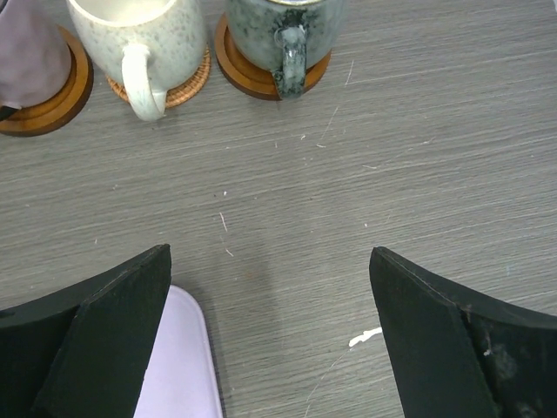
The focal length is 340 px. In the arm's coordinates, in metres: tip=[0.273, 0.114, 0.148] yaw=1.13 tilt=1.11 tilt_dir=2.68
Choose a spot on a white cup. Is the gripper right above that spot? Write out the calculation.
White cup: pixel (148, 43)
Spot straight below the gripper: (265, 274)
Gap right in the picture ≈ -0.081 m
Gap up in the picture ≈ 0.148 m
Picture right, in the arm's axes = (cos(yaw), sin(yaw)) = (cos(1.13), sin(1.13)) = (0.427, 0.904)
Picture up, in the arm's axes = (-sin(yaw), cos(yaw)) = (-0.904, 0.427)
Move = gap right · picture right + gap up · picture up = -0.081 · (0.427, 0.904) + 0.148 · (-0.904, 0.427) = (-0.168, -0.010) m
New position = tip + move = (0.273, 0.114) + (-0.168, -0.010) = (0.105, 0.104) m
Distance to move = √((-0.168)² + (-0.010)²) = 0.168 m
Lined up (within 0.02 m)? 0.168 ≥ 0.02, so no
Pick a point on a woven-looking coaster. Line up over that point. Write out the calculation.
Woven-looking coaster: pixel (188, 89)
Spot straight below the gripper: (265, 274)
Gap right in the picture ≈ -0.069 m
Gap up in the picture ≈ 0.162 m
Picture right, in the arm's axes = (cos(yaw), sin(yaw)) = (cos(1.13), sin(1.13)) = (0.427, 0.904)
Picture up, in the arm's axes = (-sin(yaw), cos(yaw)) = (-0.904, 0.427)
Move = gap right · picture right + gap up · picture up = -0.069 · (0.427, 0.904) + 0.162 · (-0.904, 0.427) = (-0.176, 0.007) m
New position = tip + move = (0.273, 0.114) + (-0.176, 0.007) = (0.097, 0.121) m
Distance to move = √((-0.176)² + 0.007²) = 0.176 m
Lined up before the move (within 0.02 m)? 0.176 ≥ 0.02, so no
